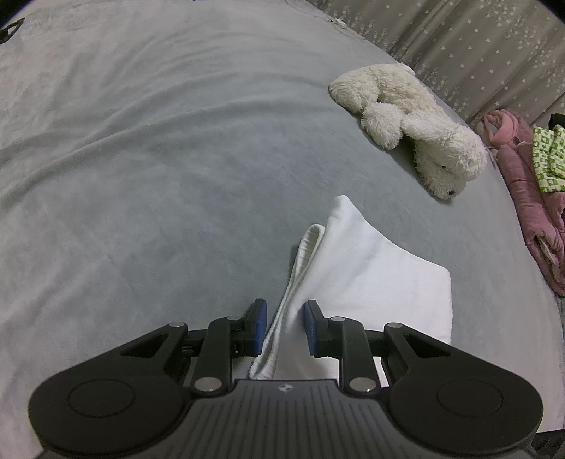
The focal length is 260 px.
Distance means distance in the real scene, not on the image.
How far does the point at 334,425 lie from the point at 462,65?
8.142 feet

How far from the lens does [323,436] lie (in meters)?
0.042

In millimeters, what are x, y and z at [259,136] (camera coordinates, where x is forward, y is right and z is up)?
(237, -25, 103)

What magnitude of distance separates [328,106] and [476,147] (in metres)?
0.235

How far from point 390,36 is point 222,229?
2341 mm

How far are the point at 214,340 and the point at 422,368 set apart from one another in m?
0.067

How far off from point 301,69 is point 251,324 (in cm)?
42.0

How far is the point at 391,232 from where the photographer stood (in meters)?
0.260

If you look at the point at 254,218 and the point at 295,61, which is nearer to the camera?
the point at 254,218

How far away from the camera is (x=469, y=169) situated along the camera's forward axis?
1.012 ft

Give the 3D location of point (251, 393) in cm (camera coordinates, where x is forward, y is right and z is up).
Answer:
(5.6, -0.8, -3.7)

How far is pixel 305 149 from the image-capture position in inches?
10.23

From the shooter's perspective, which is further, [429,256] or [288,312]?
[429,256]

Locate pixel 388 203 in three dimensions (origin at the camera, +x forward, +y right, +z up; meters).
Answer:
(0.283, 0.119, 0.045)

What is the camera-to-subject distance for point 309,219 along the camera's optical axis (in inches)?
8.48

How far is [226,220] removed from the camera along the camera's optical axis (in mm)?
180

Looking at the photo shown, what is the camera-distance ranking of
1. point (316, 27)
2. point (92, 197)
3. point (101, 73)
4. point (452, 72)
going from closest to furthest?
point (92, 197)
point (101, 73)
point (316, 27)
point (452, 72)

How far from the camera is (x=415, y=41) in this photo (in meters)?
1.428

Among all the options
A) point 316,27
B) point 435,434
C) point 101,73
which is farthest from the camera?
point 316,27

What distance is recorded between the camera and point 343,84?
35.3 centimetres

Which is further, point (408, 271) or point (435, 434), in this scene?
point (408, 271)

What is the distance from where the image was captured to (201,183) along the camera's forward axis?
0.185m

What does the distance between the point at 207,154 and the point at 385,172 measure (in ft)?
0.741
